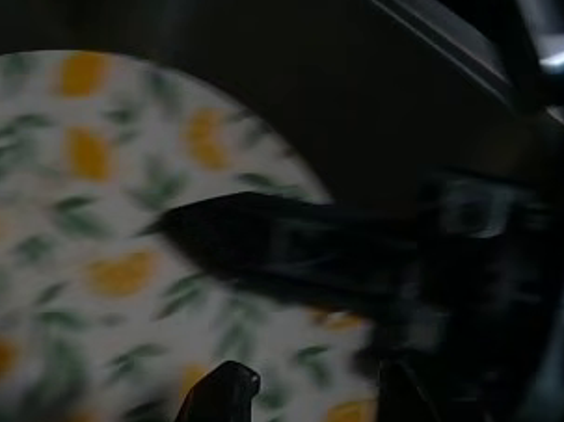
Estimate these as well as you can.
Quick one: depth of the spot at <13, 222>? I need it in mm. 197 mm
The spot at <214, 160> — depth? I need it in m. 0.223 m
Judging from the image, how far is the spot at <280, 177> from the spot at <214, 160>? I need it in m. 0.020 m
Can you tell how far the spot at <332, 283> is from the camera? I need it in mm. 204 mm
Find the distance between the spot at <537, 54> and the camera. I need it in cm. 19.5 cm
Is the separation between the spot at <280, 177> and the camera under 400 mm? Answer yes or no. Yes
